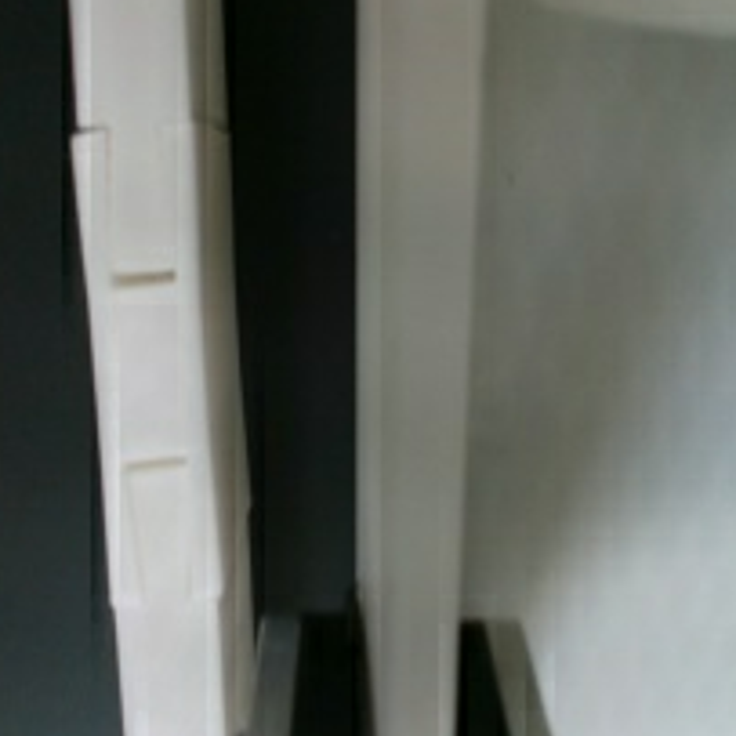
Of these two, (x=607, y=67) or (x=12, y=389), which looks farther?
(x=12, y=389)

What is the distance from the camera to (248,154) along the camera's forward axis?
13.1 centimetres

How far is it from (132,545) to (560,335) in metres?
0.084

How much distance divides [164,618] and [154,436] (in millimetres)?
21

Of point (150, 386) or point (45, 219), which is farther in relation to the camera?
point (45, 219)

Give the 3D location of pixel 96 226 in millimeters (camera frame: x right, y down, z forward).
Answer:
(-50, -15, 105)

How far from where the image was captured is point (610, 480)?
0.342ft

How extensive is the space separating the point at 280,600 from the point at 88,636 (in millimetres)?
49

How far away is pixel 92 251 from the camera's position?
0.106 meters

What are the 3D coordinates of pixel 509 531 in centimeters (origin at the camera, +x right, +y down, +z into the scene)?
(2.6, 1.7, 10.5)

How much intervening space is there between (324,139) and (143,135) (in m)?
0.042

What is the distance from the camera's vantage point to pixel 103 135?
0.339 ft

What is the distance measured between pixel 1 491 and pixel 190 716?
6.3 cm

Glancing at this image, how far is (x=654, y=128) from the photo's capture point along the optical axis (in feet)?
0.322

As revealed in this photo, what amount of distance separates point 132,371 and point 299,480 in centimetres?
4.4

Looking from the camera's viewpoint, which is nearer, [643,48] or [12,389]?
[643,48]

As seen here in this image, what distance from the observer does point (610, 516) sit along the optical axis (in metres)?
0.105

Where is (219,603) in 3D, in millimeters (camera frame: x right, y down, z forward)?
(-30, 26, 114)

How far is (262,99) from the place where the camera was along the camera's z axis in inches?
5.10

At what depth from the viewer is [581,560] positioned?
0.106 metres

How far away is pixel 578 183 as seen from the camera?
0.099 meters
